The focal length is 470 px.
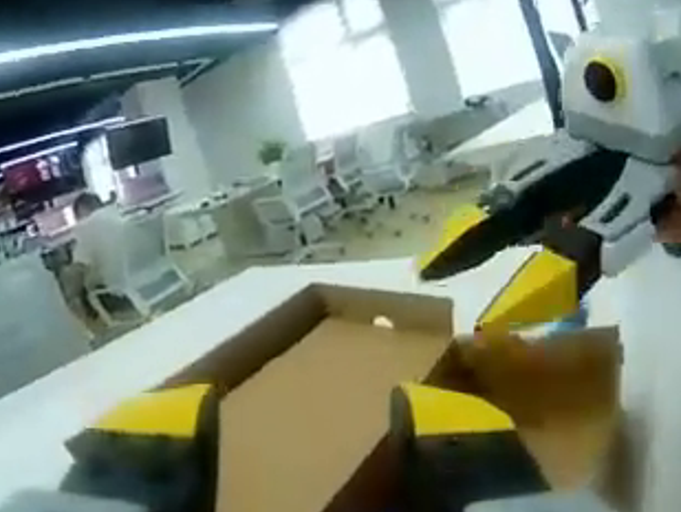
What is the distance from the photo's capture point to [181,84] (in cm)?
548.6

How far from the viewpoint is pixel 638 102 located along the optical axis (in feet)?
0.63

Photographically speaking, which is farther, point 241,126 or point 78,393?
point 241,126

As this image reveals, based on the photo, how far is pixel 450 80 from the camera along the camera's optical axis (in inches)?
170.64

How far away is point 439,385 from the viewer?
0.38 m

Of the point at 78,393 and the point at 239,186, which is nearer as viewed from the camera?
the point at 78,393

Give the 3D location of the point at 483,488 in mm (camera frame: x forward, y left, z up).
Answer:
(74, -27, -43)

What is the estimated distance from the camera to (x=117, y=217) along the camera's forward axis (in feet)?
8.10

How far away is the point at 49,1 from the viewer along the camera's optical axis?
2464 millimetres

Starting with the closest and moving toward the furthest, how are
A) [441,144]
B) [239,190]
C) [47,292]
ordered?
[47,292] < [239,190] < [441,144]

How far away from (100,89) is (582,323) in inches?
226.77

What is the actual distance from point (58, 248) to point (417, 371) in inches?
122.21

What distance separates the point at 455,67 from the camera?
13.911 feet

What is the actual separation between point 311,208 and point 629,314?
3.26 metres

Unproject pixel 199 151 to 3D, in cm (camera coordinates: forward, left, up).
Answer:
(566.3, 181.4, 132.9)

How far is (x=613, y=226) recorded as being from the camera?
194 millimetres

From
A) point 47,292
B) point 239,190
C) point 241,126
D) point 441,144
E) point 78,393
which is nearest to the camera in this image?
point 78,393

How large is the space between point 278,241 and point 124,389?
320.9 centimetres

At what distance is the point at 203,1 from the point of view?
380.4cm

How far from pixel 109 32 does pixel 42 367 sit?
3603 millimetres

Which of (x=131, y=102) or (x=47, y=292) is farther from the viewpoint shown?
(x=131, y=102)

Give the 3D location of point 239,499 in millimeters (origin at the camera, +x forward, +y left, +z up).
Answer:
(266, 61, -160)

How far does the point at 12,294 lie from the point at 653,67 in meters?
1.24
